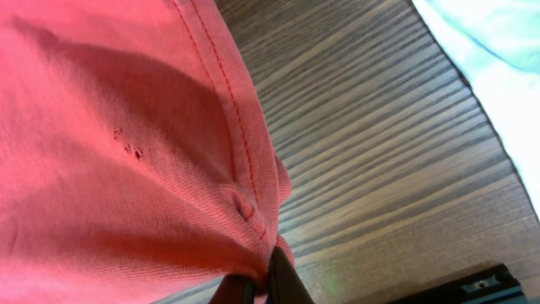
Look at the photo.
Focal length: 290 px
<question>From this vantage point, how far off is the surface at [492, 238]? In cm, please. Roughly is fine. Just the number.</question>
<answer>22</answer>
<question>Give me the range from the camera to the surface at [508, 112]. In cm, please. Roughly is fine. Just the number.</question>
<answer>17</answer>
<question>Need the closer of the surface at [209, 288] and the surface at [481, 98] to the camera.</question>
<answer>surface at [481, 98]</answer>
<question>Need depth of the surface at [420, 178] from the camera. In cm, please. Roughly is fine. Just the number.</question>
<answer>19</answer>
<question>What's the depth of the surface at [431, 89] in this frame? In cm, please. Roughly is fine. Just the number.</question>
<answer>17</answer>
